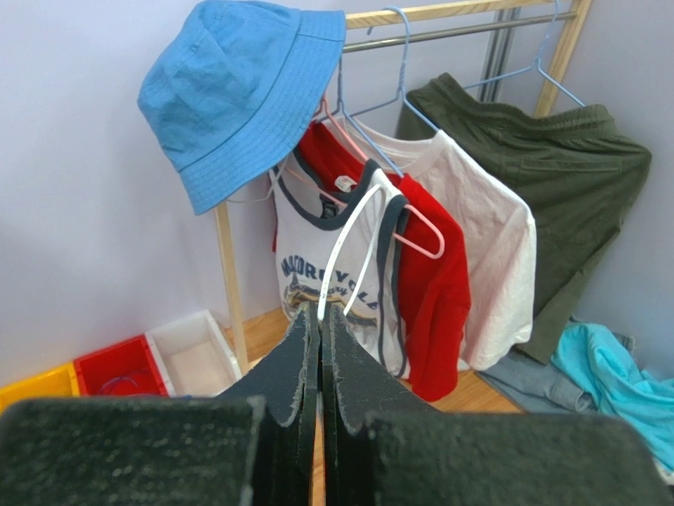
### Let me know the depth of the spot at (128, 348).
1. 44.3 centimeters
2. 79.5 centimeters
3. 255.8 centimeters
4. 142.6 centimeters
2

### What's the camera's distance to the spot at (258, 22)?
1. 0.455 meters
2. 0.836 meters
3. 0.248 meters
1

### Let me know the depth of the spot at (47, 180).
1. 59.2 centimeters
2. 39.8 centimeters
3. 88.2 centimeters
1

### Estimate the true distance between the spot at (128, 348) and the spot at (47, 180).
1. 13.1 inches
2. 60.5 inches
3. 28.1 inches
1

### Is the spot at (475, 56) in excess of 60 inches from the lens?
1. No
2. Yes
1

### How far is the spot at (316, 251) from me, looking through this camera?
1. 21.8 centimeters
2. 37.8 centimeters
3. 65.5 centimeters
3

